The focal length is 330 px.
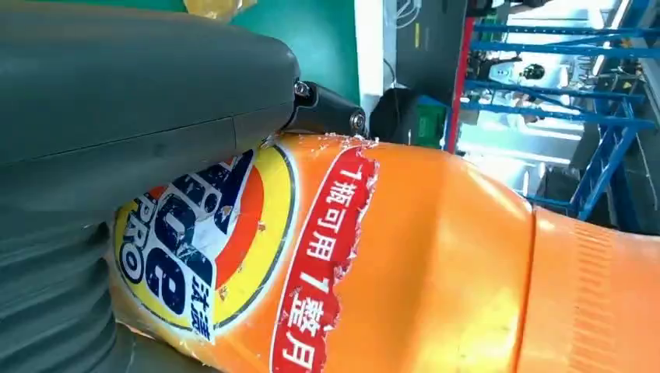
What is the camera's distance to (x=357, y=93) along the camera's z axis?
0.808 meters

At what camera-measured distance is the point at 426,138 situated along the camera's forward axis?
9.519 feet
